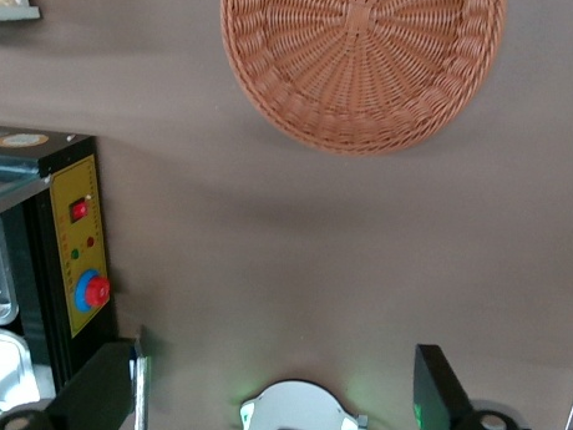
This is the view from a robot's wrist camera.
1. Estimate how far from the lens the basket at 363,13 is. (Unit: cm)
52.6 centimetres
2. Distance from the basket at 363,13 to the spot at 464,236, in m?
0.305 metres
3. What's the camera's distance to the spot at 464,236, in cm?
61.7 centimetres
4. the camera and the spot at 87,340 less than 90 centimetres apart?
yep
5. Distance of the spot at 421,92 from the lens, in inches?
21.5 inches
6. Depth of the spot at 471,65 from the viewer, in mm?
495 millimetres
